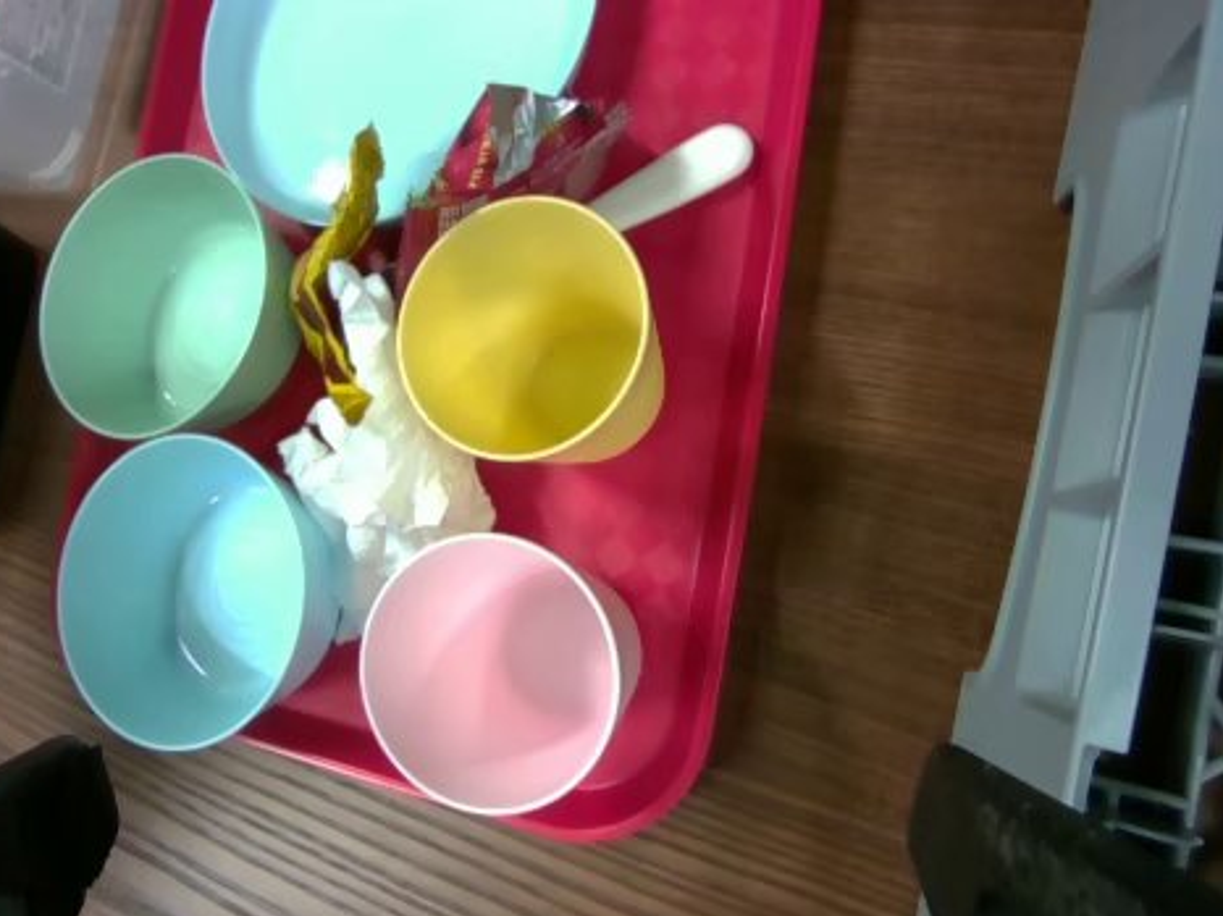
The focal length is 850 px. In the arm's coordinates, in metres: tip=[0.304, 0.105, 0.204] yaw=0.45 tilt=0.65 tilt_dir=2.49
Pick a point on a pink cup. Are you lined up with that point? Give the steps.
Pink cup: at (502, 639)
Spot straight below the gripper: (703, 658)
Offset right in the picture ~ -0.072 m
Offset up in the picture ~ 0.005 m
Picture right, in the arm's axes = (cos(yaw), sin(yaw)) = (cos(0.45), sin(0.45)) = (0.900, 0.435)
Picture up, in the arm's axes = (-sin(yaw), cos(yaw)) = (-0.435, 0.900)
Move = offset right * picture right + offset up * picture up = -0.072 * (0.900, 0.435) + 0.005 * (-0.435, 0.900) = (-0.067, -0.027) m
Goal = tip + move = (0.304, 0.105) + (-0.067, -0.027) = (0.237, 0.078) m
Distance to move = sqrt((-0.067)**2 + (-0.027)**2) = 0.072 m
Lined up (within 0.02 m)? 0.072 >= 0.02, so no
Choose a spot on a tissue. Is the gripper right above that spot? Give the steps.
Tissue: at (387, 484)
Spot straight below the gripper: (703, 658)
Offset right in the picture ~ -0.102 m
Offset up in the picture ~ 0.058 m
Picture right, in the arm's axes = (cos(yaw), sin(yaw)) = (cos(0.45), sin(0.45)) = (0.900, 0.435)
Picture up, in the arm's axes = (-sin(yaw), cos(yaw)) = (-0.435, 0.900)
Move = offset right * picture right + offset up * picture up = -0.102 * (0.900, 0.435) + 0.058 * (-0.435, 0.900) = (-0.117, 0.008) m
Goal = tip + move = (0.304, 0.105) + (-0.117, 0.008) = (0.187, 0.113) m
Distance to move = sqrt((-0.117)**2 + 0.008**2) = 0.117 m
Lined up (within 0.02 m)? 0.117 >= 0.02, so no
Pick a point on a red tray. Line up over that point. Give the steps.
Red tray: at (707, 61)
Spot straight below the gripper: (703, 658)
Offset right in the picture ~ 0.006 m
Offset up in the picture ~ 0.219 m
Picture right, in the arm's axes = (cos(yaw), sin(yaw)) = (cos(0.45), sin(0.45)) = (0.900, 0.435)
Picture up, in the arm's axes = (-sin(yaw), cos(yaw)) = (-0.435, 0.900)
Move = offset right * picture right + offset up * picture up = 0.006 * (0.900, 0.435) + 0.219 * (-0.435, 0.900) = (-0.090, 0.200) m
Goal = tip + move = (0.304, 0.105) + (-0.090, 0.200) = (0.214, 0.305) m
Distance to move = sqrt((-0.090)**2 + 0.200**2) = 0.219 m
Lined up before moving (within 0.02 m)? 0.219 >= 0.02, so no
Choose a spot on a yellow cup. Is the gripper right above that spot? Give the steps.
Yellow cup: at (526, 337)
Spot straight below the gripper: (703, 658)
Offset right in the picture ~ -0.057 m
Offset up in the picture ~ 0.111 m
Picture right, in the arm's axes = (cos(yaw), sin(yaw)) = (cos(0.45), sin(0.45)) = (0.900, 0.435)
Picture up, in the arm's axes = (-sin(yaw), cos(yaw)) = (-0.435, 0.900)
Move = offset right * picture right + offset up * picture up = -0.057 * (0.900, 0.435) + 0.111 * (-0.435, 0.900) = (-0.100, 0.075) m
Goal = tip + move = (0.304, 0.105) + (-0.100, 0.075) = (0.204, 0.180) m
Distance to move = sqrt((-0.100)**2 + 0.075**2) = 0.125 m
Lined up (within 0.02 m)? 0.125 >= 0.02, so no
